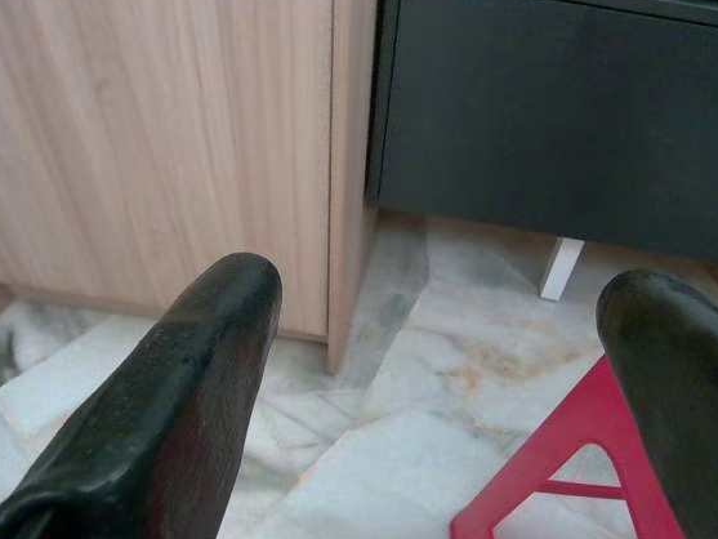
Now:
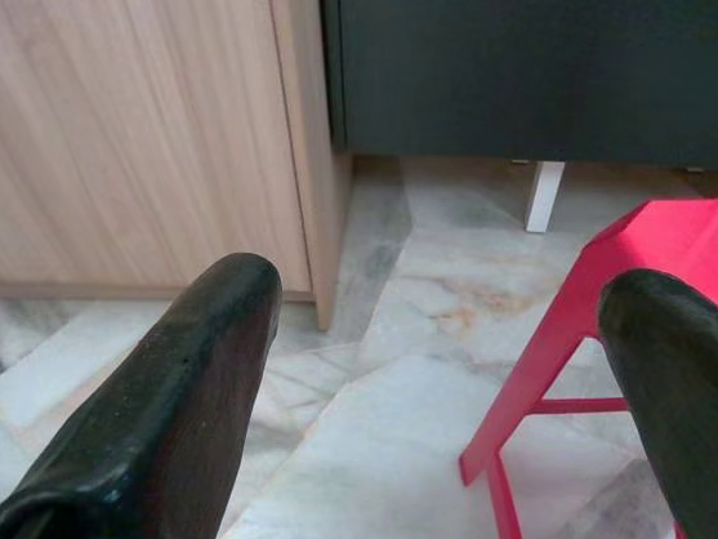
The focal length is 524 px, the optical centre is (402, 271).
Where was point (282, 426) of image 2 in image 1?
[280, 466]
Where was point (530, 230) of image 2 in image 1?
[544, 296]
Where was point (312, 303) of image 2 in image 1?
[324, 344]
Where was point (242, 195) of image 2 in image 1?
[275, 239]
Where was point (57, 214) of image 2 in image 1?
[95, 233]
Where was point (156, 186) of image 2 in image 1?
[194, 220]
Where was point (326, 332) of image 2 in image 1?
[334, 375]
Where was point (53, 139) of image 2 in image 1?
[105, 166]
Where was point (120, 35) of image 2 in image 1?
[186, 84]
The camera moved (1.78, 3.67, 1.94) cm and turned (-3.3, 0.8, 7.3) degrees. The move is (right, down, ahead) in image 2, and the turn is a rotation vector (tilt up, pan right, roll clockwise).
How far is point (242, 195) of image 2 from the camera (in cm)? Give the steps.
Same point in image 1: (275, 239)
Lens distortion: small
Corrected for the turn = (275, 239) rotated by (3.3, -0.8, -7.3) degrees = (262, 226)
Parallax in y = 226 - 195 = 31 px
Pixels from centre = 226 - 271 = -45 px
Depth = (focal length * move down - pixels from centre * move ahead) / parallax = (524 * 3.67 - (-45) * 1.94) / 31 = (1923.08 - (-87.3)) / 31 = 2010.38 / 31 = 64.9 cm
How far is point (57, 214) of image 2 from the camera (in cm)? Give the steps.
Same point in image 1: (95, 233)
Lens distortion: small
Corrected for the turn = (95, 233) rotated by (3.3, -0.8, -7.3) degrees = (80, 243)
Parallax in y = 243 - 214 = 29 px
Pixels from centre = 243 - 271 = -28 px
Depth = (focal length * move down - pixels from centre * move ahead) / parallax = (524 * 3.67 - (-28) * 1.94) / 29 = (1923.08 - (-54.32)) / 29 = 1977.4 / 29 = 68.2 cm
